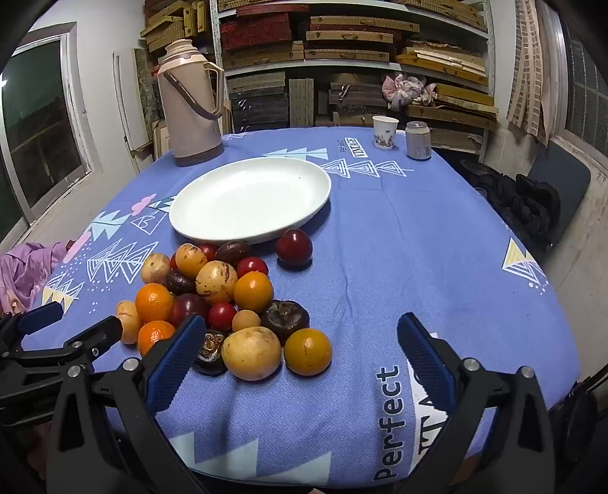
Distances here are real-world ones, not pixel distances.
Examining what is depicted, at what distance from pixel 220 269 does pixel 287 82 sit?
1.524 metres

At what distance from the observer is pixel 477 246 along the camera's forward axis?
0.263 metres

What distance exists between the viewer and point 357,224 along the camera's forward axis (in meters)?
0.319

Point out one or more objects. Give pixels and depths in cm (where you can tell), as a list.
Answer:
- blue-clothed tabletop (399, 247): 27.7 cm
- white plate (304, 205)

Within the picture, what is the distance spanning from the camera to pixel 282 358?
0.183 meters

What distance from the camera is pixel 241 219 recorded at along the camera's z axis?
1.096 ft

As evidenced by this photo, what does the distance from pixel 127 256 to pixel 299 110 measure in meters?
1.446

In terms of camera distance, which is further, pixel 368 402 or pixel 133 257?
pixel 133 257

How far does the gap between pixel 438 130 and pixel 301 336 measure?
5.228 ft

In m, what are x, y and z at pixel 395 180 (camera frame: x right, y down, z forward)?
(0.186, -0.136, 0.415)

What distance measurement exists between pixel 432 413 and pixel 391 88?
1597 millimetres

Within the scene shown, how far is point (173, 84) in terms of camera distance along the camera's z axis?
1.375 ft

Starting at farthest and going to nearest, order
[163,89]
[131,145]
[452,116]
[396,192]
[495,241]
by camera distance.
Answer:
[131,145] → [452,116] → [163,89] → [396,192] → [495,241]

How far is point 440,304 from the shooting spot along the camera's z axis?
0.208 metres

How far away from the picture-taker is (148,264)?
0.799 ft

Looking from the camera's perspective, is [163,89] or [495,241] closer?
[495,241]

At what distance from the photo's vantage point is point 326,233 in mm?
309

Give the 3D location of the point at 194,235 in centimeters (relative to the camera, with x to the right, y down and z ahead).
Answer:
(-12.9, -1.8, 26.5)
